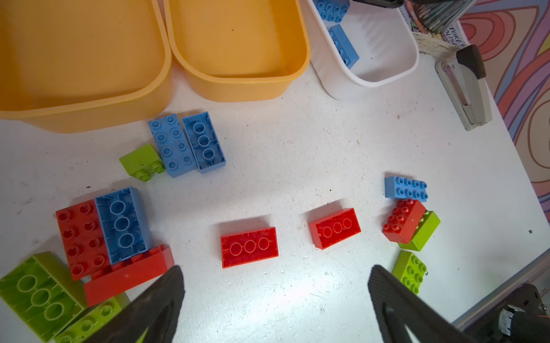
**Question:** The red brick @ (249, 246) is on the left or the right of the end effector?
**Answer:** Going by the photo, left.

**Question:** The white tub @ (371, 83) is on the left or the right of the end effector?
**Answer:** Going by the photo, right.

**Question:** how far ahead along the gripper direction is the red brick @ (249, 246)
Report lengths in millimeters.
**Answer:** 101 mm or so.

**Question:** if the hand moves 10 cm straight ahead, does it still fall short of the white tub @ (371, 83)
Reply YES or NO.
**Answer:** YES

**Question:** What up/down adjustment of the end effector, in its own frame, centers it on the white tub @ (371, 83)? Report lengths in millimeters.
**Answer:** Move the gripper 67 mm up.

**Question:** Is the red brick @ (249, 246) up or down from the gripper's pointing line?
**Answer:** It's down.

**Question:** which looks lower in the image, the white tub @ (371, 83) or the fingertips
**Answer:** The fingertips are lower in the image.

